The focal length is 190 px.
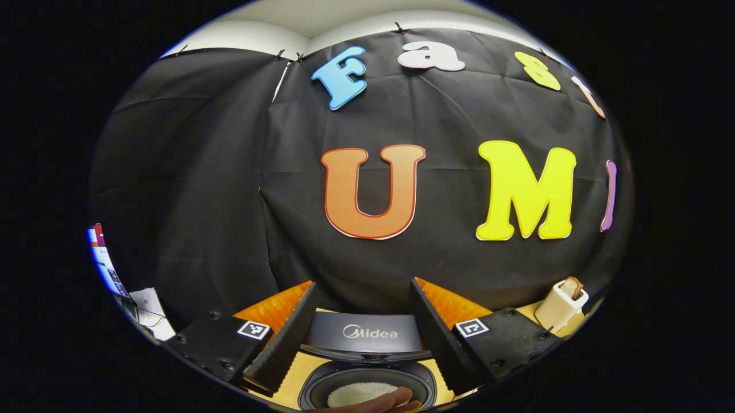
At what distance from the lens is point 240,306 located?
0.506m

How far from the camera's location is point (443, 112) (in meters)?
0.404

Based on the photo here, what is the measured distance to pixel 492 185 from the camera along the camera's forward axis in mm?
365

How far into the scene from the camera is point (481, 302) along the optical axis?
400mm

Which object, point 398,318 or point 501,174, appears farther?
point 501,174

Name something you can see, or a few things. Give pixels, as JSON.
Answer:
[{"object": "open rice cooker", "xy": [367, 382]}]

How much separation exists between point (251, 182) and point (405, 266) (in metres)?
0.631

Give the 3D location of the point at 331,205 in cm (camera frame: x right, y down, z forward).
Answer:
(-10.7, -1.1, 54.3)

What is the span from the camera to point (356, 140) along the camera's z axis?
0.525 metres

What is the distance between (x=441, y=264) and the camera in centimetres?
42.9

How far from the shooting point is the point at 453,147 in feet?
1.332

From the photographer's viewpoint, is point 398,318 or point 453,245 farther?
point 453,245

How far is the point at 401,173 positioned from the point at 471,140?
21.7cm

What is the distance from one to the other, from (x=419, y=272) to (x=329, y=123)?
614mm

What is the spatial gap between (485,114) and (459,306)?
1.670 feet

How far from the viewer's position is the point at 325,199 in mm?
554

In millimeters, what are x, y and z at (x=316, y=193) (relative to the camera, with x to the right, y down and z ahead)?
(-158, -54, 563)

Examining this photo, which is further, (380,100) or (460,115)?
(380,100)
